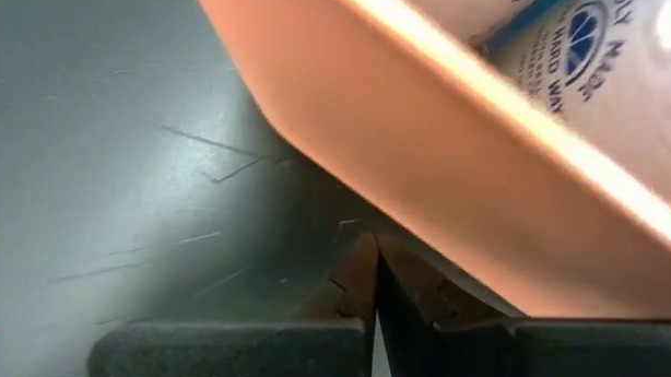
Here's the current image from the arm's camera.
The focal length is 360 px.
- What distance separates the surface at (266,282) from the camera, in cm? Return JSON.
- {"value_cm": 14.3}
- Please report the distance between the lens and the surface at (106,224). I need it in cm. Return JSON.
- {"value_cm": 13.3}
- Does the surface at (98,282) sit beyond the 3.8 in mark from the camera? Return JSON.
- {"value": true}
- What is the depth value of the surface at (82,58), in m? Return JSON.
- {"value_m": 0.135}
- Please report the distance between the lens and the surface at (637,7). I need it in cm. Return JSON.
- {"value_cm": 6.4}
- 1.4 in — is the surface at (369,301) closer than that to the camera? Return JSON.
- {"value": false}
